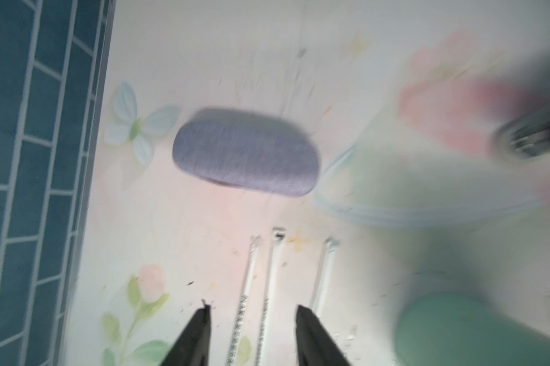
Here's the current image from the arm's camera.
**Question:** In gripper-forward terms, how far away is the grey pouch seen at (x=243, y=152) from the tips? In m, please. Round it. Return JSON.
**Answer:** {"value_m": 0.15}

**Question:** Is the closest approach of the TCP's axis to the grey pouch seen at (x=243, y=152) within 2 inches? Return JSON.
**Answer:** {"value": true}

